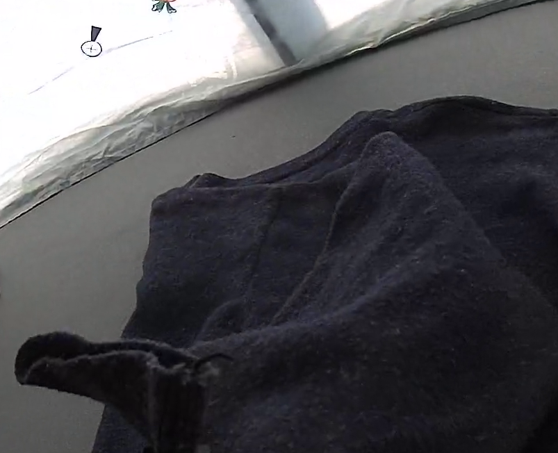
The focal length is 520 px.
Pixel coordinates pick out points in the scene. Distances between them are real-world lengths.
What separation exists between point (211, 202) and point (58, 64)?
379mm

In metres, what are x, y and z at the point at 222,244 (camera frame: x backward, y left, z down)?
(-0.374, 0.041, 0.013)

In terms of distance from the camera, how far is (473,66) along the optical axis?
0.445 m

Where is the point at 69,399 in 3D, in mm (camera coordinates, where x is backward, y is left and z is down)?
(-368, 165, 134)

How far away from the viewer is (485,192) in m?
0.311

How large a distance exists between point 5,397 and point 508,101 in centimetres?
51.4

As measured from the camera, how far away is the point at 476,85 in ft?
1.386

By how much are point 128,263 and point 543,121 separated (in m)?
0.379

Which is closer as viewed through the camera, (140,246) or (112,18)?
(140,246)

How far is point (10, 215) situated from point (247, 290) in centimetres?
64.6

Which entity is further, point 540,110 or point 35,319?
point 35,319

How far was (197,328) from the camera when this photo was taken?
0.328 meters

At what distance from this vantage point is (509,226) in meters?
0.282

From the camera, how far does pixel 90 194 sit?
0.670 metres

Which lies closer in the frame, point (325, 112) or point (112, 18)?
point (325, 112)

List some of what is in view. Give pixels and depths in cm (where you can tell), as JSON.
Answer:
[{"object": "navy sweater", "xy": [411, 292]}, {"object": "bright plastic sheet", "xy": [58, 78], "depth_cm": 65.2}]

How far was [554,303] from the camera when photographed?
0.231 meters

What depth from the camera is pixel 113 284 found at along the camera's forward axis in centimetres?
46.1
